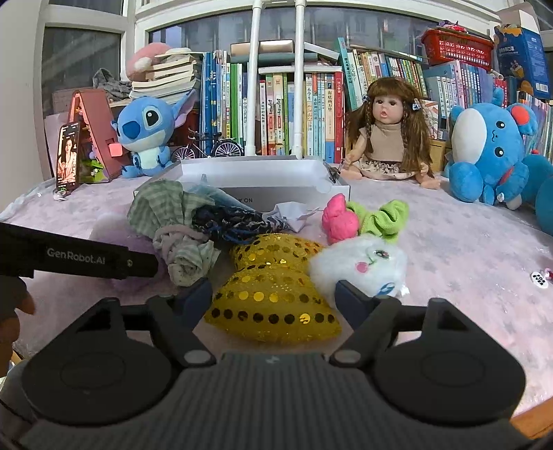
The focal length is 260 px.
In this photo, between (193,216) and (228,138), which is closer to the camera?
(193,216)

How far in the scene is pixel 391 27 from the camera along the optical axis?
0.62 meters

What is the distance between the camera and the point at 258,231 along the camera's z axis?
21.0cm

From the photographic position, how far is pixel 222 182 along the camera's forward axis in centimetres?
45.4

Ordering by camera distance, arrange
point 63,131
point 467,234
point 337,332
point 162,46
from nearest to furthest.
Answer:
1. point 337,332
2. point 467,234
3. point 63,131
4. point 162,46

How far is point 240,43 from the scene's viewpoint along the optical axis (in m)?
0.53

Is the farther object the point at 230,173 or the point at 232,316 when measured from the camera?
the point at 230,173

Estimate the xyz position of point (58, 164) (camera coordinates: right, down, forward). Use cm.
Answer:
(-51.9, -13.6, 44.9)

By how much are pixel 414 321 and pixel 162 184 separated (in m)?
0.19

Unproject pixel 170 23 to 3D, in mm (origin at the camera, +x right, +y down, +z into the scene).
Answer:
(-370, -708, 667)

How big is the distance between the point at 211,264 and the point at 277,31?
0.86m

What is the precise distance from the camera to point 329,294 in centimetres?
14.3

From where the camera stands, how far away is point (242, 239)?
0.20 m

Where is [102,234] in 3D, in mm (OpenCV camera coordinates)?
(-171, 13, 216)

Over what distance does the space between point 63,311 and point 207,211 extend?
0.16m

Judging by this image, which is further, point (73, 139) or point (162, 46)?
point (162, 46)

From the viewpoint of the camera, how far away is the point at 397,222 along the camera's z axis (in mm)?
213

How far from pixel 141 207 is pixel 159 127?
14.16 inches

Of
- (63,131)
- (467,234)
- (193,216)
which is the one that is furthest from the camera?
(63,131)

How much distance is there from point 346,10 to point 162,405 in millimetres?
989

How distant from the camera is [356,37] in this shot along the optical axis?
0.67 metres

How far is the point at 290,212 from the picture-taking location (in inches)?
10.76

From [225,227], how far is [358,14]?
2.893ft
